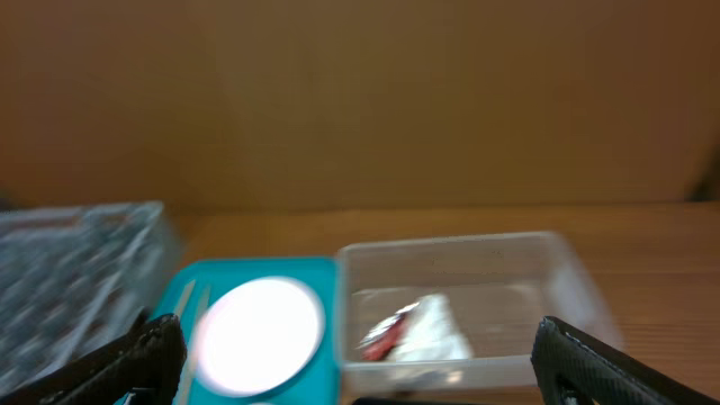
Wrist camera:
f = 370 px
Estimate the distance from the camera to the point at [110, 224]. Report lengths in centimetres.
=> about 67.7 centimetres
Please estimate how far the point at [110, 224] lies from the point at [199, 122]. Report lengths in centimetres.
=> about 25.7 centimetres
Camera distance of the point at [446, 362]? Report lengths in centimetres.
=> about 41.2 centimetres
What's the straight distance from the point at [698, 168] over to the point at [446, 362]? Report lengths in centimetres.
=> about 58.8 centimetres
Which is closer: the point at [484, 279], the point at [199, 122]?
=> the point at [484, 279]
